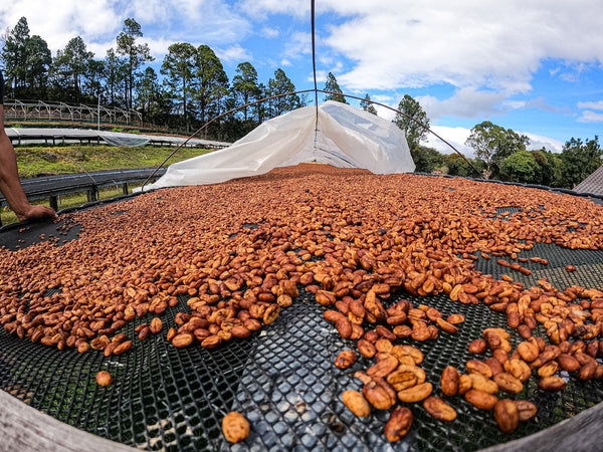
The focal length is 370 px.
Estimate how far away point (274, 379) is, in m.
0.822
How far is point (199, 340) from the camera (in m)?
0.878
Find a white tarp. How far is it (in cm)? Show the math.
Pixel: (302, 146)
Edges: (145, 188), (402, 132)
Size in pixels = √((402 − 145)² + (188 − 132)²) = 263 px
Real size ≈ 151.0 cm
Distance = focal length × real size / size in pixels = 370 × 151.0 / 263 = 212.4 cm
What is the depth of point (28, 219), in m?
1.481
